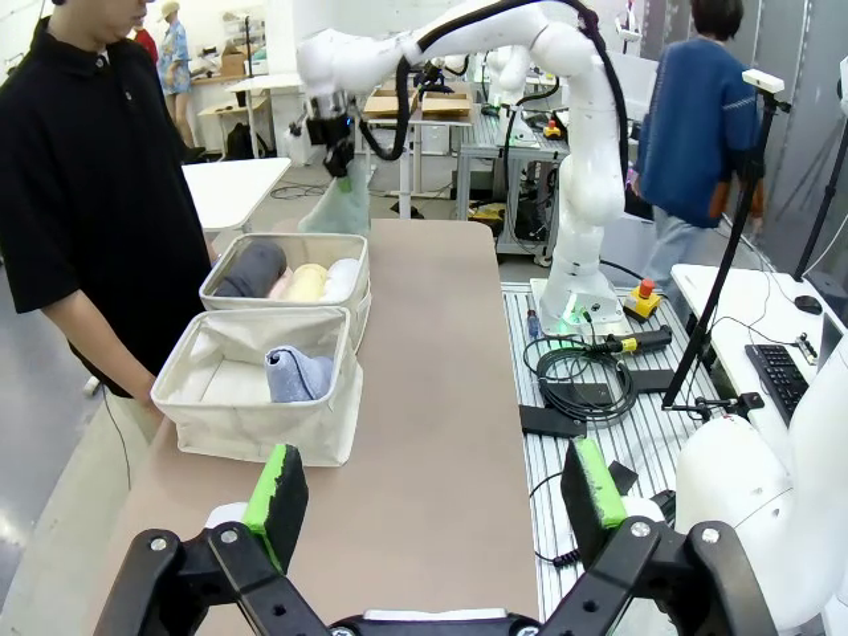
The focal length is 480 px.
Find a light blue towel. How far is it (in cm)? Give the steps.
Position in the image: (298, 378)
Edges: (298, 350), (298, 400)
Apparent span = 400 − 350 = 50 px
Real span ≈ 6.6 cm
Depth = focal length × real span ÷ apparent span = 480 × 6.6 ÷ 50 = 63.4 cm
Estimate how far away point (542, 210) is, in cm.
276.0
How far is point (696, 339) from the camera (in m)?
0.742
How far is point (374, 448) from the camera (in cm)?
70.4
